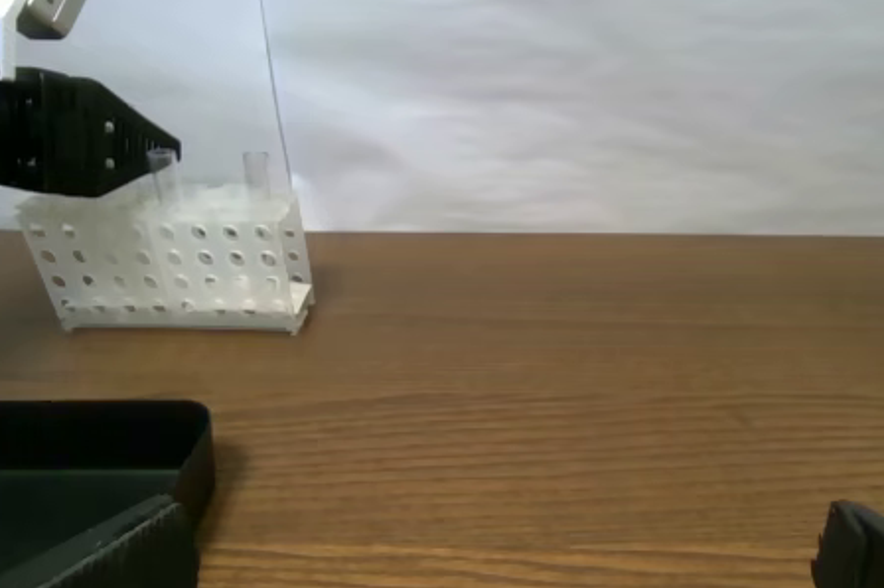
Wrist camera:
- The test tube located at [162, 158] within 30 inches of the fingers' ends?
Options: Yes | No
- Yes
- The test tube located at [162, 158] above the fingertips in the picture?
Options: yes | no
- yes
